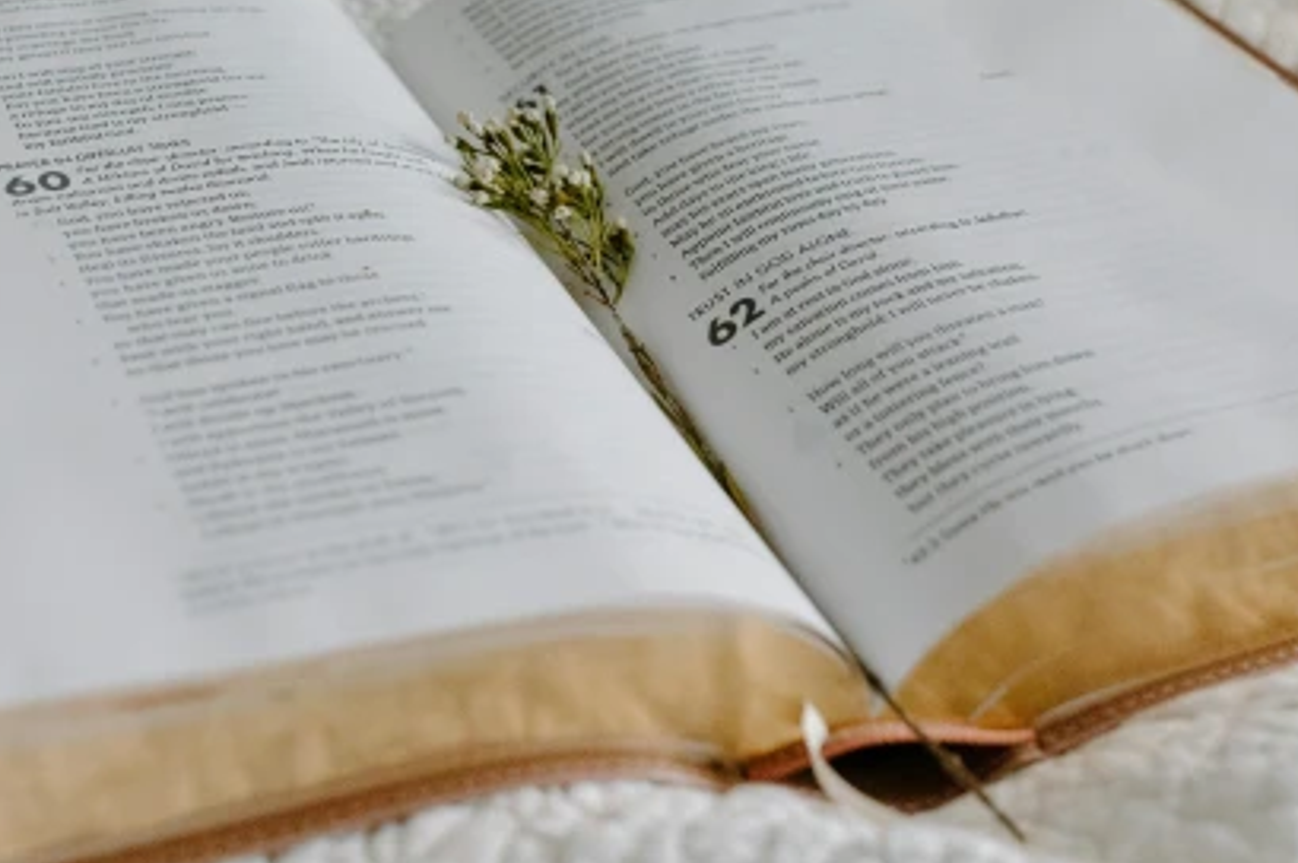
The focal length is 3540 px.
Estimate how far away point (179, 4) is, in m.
0.653
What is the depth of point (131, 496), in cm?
51.6
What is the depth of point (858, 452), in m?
0.565
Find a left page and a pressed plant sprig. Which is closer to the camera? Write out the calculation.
Left page: pixel (166, 350), depth ≈ 54.8 cm
Pressed plant sprig: pixel (604, 271), depth ≈ 61.7 cm
Compare the depths: 54.8 < 61.7
Answer: left page
